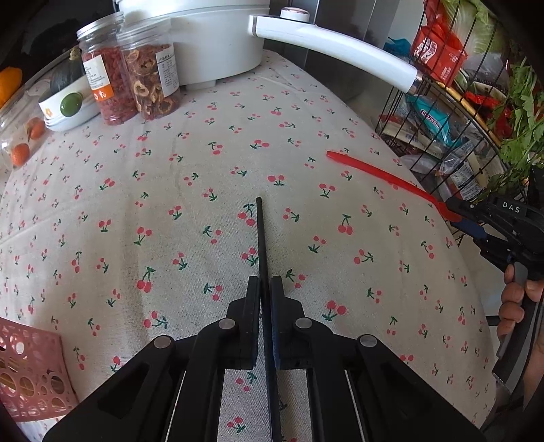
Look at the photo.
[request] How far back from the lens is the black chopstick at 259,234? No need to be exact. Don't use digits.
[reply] one hundred forty-six millimetres
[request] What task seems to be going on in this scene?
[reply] Someone seems to be using hand-held grippers to pick up or move thin sticks on a counter.
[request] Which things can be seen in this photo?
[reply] In view are a speckled counter, a thin black stick, a red stick, black grippers, part of a hand, jars, a white appliance, a wire rack with packets, some greenery and a reddish container.
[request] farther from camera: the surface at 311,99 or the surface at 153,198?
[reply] the surface at 311,99
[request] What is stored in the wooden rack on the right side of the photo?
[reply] The rack is made of dark wire rather than wood, and it holds colourful packets.
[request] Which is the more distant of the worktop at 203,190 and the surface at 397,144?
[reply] the surface at 397,144
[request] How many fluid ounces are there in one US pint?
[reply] There are 16 US fluid ounces in one US pint.
